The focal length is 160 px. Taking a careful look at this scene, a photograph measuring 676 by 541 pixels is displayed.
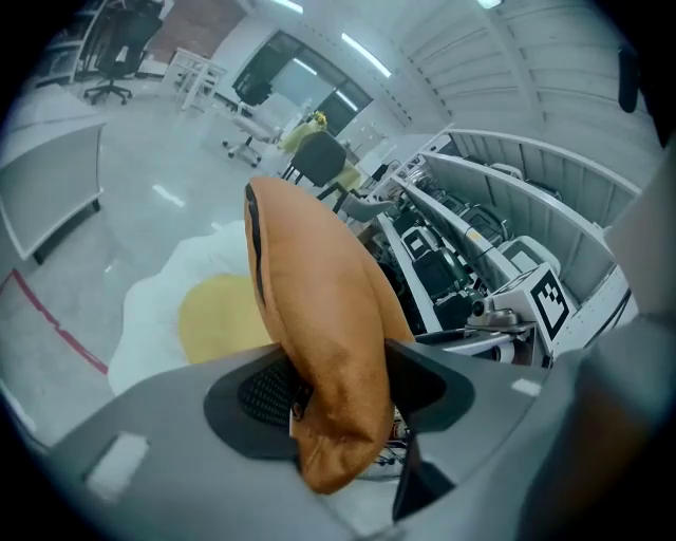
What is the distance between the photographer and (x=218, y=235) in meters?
0.520

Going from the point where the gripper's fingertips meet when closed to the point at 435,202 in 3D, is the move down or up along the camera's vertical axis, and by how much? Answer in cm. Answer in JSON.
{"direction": "up", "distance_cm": 48.7}

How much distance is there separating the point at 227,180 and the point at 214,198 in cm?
34.1

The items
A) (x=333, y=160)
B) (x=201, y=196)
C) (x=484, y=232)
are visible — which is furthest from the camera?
(x=333, y=160)

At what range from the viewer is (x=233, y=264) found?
50.7 cm

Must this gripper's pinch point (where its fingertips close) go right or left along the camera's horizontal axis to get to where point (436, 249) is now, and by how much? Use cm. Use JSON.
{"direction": "right", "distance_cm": 57.4}

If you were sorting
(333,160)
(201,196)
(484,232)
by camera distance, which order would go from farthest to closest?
(333,160)
(201,196)
(484,232)

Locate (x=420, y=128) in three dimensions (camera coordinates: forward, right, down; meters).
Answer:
(3.093, 2.082, -3.518)

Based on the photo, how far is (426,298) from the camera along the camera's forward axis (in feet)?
2.562

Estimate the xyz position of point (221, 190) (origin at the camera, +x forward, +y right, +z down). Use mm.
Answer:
(1024, -937, -586)

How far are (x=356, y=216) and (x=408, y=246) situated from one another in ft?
1.534

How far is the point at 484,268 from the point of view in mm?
868

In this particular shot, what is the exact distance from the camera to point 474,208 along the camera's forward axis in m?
0.788

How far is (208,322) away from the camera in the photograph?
327 mm

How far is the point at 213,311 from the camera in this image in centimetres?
34.8

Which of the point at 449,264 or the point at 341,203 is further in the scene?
the point at 341,203

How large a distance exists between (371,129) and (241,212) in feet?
13.593

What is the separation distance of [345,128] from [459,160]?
3566 millimetres

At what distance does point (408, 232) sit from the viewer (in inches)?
47.67

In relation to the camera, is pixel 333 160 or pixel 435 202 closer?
pixel 435 202

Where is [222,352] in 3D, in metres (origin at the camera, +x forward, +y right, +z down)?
(0.302, -0.281, 0.210)

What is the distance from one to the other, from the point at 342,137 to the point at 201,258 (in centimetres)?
439.7

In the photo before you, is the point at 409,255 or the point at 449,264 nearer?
the point at 449,264

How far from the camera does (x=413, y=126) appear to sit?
3.260 m

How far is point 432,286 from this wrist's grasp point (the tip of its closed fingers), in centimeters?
87.8

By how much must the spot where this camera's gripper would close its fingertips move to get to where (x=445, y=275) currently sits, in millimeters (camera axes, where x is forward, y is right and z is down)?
(677, 572, 4)

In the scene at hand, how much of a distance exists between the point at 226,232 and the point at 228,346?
420 mm
